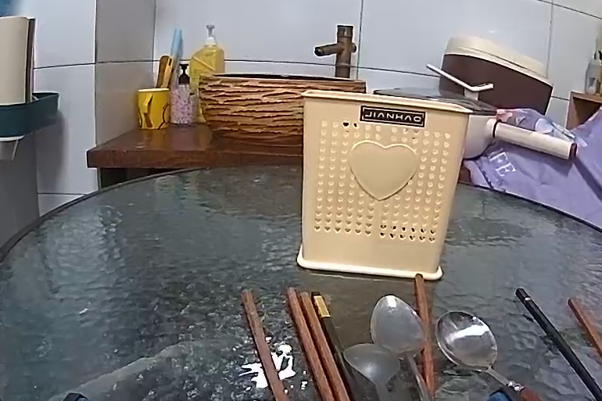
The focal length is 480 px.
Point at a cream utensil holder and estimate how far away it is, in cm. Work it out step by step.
Location: (381, 162)
Endpoints: (303, 177), (453, 192)
Size in pixels = sqrt((453 - 303)^2 + (192 - 177)^2) = 151 px
True size ≈ 12.9 cm
Depth = focal length * true size / size in pixels = 480 * 12.9 / 151 = 41.0 cm
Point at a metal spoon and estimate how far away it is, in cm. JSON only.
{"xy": [395, 324], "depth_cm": 31.9}
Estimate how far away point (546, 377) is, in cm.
28.8
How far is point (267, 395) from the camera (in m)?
0.271
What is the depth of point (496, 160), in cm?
93.4
